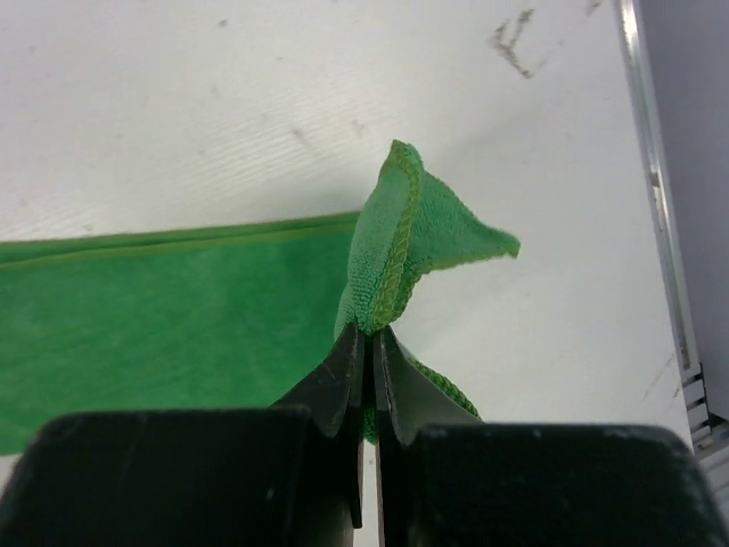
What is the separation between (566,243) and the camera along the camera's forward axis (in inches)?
14.84

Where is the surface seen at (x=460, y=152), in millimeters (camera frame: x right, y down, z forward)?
(66, -98, 340)

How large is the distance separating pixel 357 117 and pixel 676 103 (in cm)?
28.1

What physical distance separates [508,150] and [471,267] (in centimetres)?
9.5

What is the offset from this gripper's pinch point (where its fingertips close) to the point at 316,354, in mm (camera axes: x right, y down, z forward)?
(-43, 39, 197)

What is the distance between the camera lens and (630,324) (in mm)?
408

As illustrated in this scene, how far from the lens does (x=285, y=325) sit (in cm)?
33.5

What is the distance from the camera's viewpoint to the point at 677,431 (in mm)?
447

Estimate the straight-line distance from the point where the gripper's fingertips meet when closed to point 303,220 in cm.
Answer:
19.3

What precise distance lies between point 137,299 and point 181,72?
0.15m

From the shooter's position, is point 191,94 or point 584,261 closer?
point 191,94

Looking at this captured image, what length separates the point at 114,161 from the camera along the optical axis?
29.1 cm

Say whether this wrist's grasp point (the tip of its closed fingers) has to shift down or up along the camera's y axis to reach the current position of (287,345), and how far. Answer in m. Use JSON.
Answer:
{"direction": "down", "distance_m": 0.031}

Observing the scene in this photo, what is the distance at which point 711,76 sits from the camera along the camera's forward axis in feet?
1.16

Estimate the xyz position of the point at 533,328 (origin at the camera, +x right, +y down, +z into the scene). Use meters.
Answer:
(0.139, 0.042, 0.388)

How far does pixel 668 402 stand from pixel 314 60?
0.44 metres

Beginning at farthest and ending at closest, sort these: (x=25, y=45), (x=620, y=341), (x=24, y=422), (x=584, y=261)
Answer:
(x=620, y=341) > (x=584, y=261) > (x=24, y=422) > (x=25, y=45)

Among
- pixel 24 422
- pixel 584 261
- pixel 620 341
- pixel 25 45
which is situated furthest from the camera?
pixel 620 341

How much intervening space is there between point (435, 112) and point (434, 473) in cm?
33.0

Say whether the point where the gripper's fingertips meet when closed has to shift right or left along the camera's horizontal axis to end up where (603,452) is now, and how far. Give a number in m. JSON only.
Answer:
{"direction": "right", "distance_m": 0.018}

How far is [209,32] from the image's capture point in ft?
0.94

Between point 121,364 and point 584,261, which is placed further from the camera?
point 584,261

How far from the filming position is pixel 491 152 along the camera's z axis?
345 mm

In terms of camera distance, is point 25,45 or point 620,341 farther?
point 620,341

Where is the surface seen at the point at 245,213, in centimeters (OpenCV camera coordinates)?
(-9.0, -4.7, 31.6)

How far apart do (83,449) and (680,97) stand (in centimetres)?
47.5

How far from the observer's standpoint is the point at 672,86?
377 millimetres
